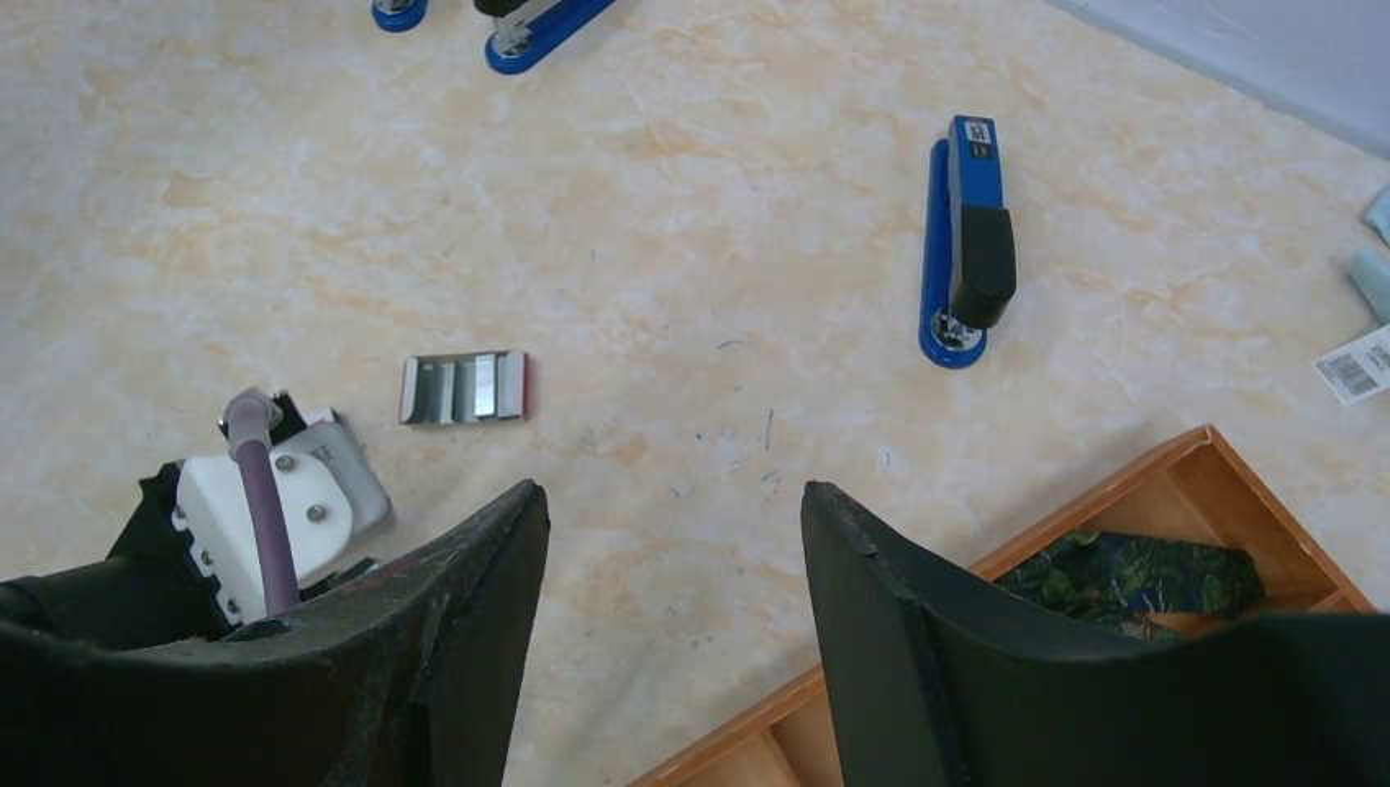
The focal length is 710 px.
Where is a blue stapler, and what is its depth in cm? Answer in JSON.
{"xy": [967, 261], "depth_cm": 35.7}
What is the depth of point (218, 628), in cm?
24.8
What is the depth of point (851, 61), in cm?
48.1
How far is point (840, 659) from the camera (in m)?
0.11
